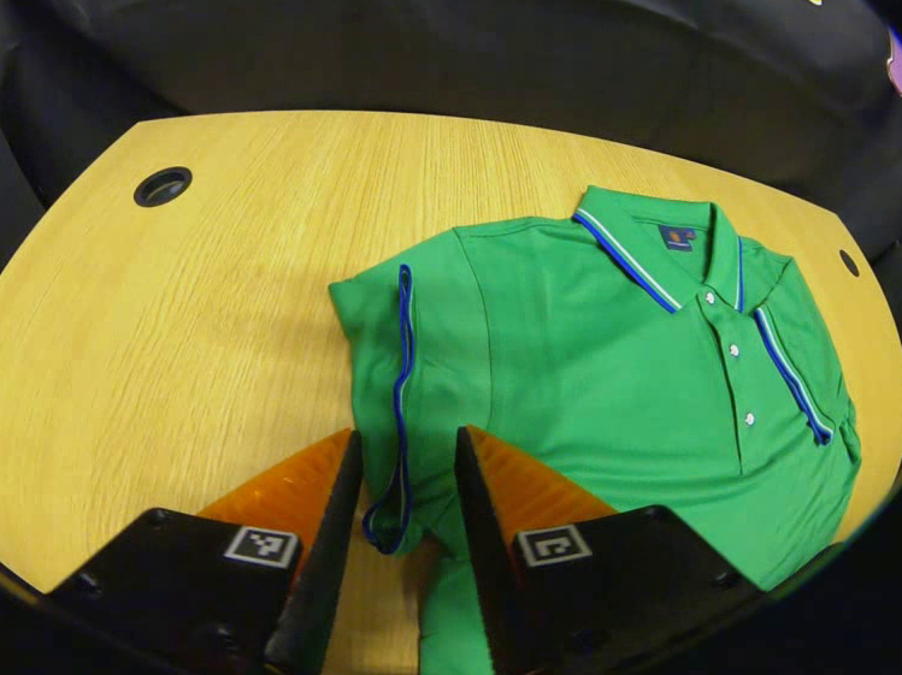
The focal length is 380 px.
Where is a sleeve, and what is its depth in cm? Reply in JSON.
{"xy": [411, 305], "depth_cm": 19.5}
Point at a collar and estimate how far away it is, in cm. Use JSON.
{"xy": [625, 217], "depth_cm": 24.4}
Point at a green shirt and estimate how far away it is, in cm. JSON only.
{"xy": [619, 341], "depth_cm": 18.7}
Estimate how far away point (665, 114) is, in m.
0.30
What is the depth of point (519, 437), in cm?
15.3
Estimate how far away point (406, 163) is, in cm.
28.5
